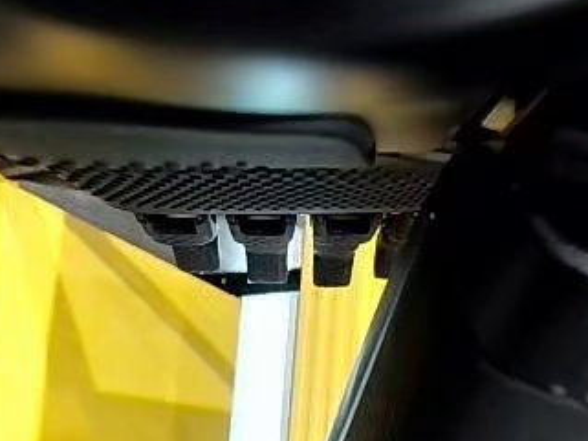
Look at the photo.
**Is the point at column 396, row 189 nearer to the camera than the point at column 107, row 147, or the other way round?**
point at column 107, row 147

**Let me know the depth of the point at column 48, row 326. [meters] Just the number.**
0.57

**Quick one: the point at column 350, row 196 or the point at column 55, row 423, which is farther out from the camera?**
point at column 55, row 423

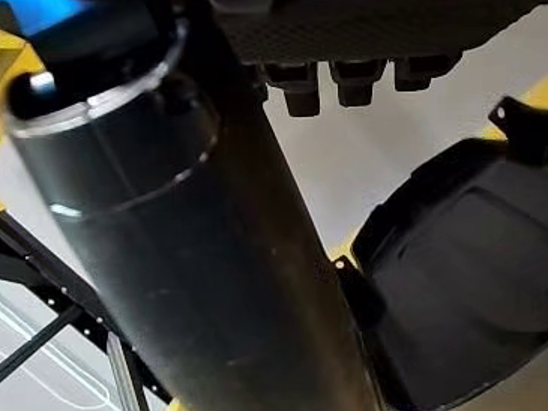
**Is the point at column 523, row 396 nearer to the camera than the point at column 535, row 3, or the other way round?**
point at column 535, row 3

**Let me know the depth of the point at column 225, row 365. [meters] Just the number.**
0.07

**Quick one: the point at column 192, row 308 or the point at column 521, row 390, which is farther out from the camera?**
point at column 521, row 390

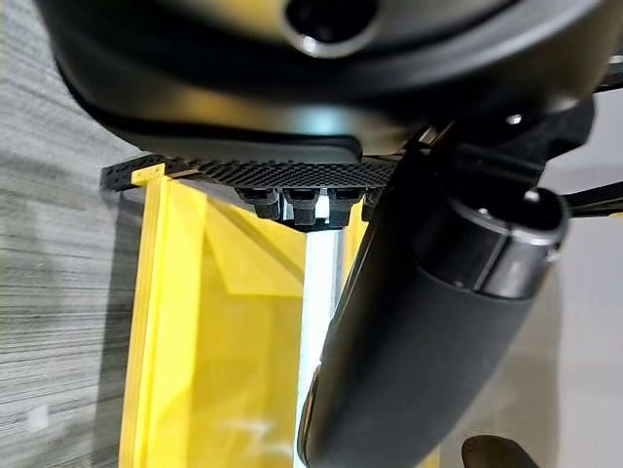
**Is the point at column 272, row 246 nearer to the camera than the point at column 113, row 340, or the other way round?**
point at column 113, row 340

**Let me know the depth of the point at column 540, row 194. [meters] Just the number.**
0.06

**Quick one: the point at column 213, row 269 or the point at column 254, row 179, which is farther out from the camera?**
point at column 213, row 269

